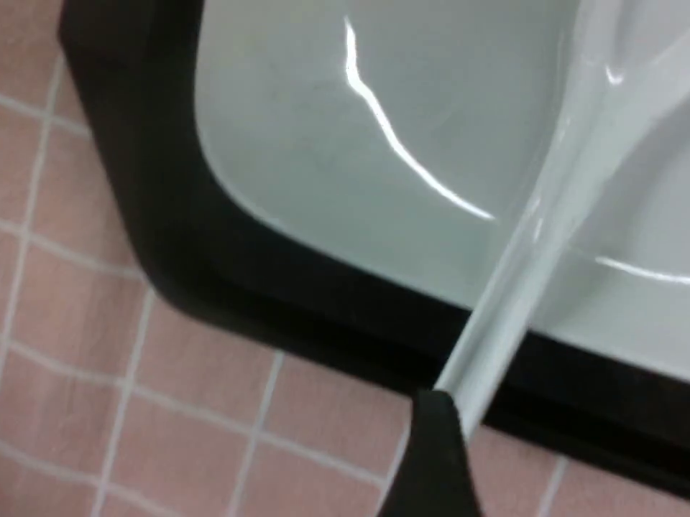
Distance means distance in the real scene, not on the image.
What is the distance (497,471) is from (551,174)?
9.7 cm

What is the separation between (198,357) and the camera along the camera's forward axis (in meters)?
0.22

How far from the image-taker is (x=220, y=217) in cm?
20.7

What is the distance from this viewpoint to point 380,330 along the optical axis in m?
0.20

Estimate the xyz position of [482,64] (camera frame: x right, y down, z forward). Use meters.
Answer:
(0.037, -0.053, 0.178)

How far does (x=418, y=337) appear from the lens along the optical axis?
0.20 metres

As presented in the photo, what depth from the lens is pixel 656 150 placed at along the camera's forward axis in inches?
6.87

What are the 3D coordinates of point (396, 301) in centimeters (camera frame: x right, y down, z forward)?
(1.6, 1.3, 20.0)

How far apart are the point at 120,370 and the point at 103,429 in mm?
24

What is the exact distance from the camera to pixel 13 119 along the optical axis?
215 millimetres

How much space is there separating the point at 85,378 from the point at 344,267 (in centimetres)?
10.3

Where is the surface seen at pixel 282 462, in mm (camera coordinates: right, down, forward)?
(-21, 71, 225)

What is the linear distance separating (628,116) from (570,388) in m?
0.08

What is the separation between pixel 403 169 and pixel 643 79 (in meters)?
0.07

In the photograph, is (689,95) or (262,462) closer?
(689,95)

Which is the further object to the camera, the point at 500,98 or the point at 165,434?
the point at 165,434

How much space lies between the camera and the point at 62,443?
23.9 cm

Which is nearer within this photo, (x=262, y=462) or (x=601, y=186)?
(x=601, y=186)

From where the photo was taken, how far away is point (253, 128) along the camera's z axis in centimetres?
19.2

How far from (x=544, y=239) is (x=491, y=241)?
14 mm

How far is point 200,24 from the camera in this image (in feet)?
0.62
